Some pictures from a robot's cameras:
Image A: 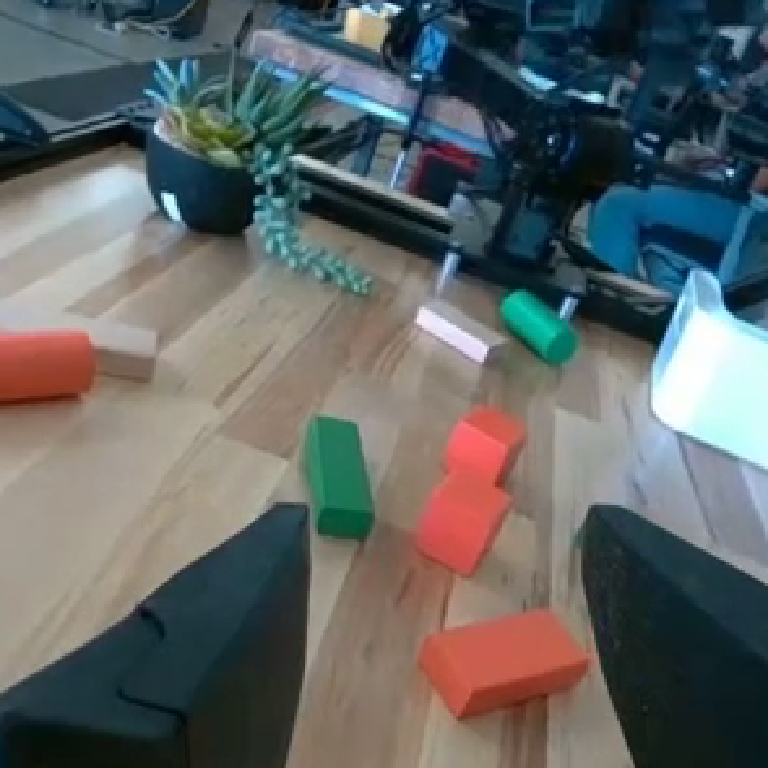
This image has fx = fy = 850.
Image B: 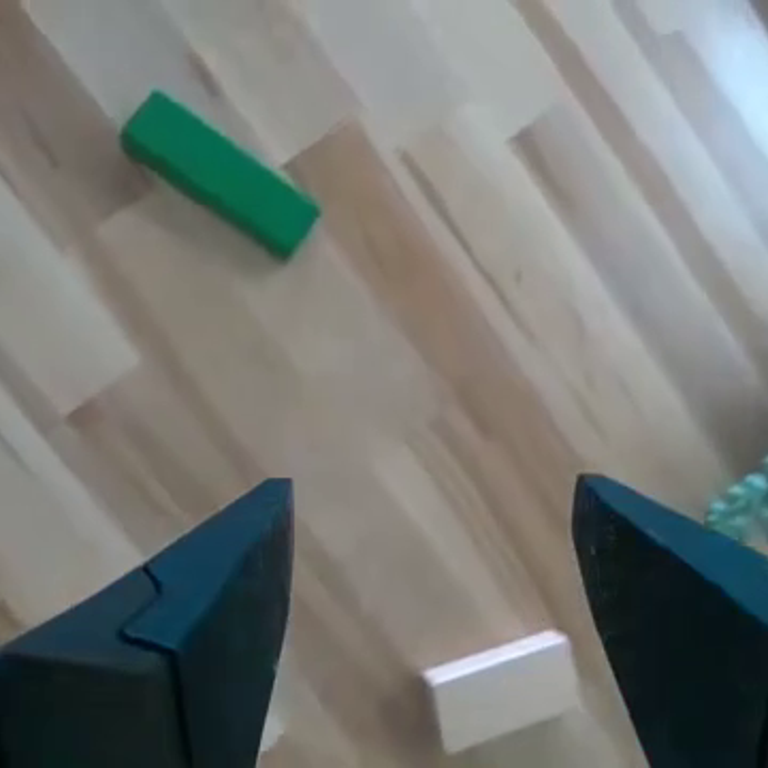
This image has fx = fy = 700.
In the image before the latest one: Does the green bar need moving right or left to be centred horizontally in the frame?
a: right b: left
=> b
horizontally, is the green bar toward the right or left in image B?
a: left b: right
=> a
